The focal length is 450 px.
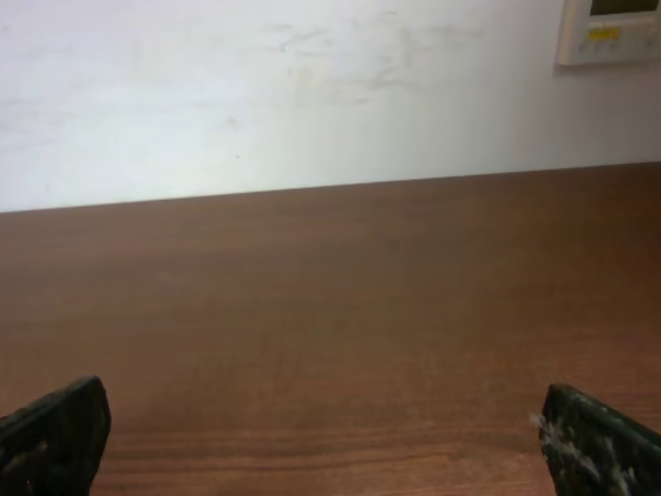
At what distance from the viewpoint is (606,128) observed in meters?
0.604

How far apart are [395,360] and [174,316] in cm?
20.0

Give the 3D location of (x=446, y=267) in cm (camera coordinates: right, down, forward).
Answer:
(11.3, 1.9, 43.5)

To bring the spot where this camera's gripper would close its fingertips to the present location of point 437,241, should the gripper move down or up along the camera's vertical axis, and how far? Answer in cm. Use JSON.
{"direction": "up", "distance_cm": 4.1}

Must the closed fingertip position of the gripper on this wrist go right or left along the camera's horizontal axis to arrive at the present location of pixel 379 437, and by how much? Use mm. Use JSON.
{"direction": "right", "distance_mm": 31}

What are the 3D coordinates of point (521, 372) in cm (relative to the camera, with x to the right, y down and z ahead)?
(13.5, 8.8, 31.6)

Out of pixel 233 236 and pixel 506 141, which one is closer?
pixel 233 236

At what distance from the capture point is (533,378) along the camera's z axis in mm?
310

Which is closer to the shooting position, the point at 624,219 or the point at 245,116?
the point at 624,219

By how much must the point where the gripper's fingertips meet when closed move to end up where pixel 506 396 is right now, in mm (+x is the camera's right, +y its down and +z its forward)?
(118, 65, 204)

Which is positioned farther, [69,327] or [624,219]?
[624,219]

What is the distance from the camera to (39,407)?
0.076 m

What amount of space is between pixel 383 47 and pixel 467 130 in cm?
15.7

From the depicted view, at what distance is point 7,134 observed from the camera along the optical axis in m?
0.565

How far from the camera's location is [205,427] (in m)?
0.292

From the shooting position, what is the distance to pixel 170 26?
515 millimetres

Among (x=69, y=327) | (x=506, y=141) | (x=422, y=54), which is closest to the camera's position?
(x=69, y=327)

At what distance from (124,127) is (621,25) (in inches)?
24.57

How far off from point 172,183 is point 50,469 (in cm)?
57.4

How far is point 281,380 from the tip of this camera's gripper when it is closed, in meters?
0.239

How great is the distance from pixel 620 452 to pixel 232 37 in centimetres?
55.8

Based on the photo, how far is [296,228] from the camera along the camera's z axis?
526mm

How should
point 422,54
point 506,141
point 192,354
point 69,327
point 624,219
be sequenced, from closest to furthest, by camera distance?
point 192,354
point 69,327
point 624,219
point 422,54
point 506,141

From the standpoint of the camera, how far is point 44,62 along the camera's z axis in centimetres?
52.6

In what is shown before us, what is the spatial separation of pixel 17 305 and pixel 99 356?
0.454 feet

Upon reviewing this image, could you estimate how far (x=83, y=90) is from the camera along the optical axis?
54.4 cm

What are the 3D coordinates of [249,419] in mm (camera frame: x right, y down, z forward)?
(-54, 114, 296)
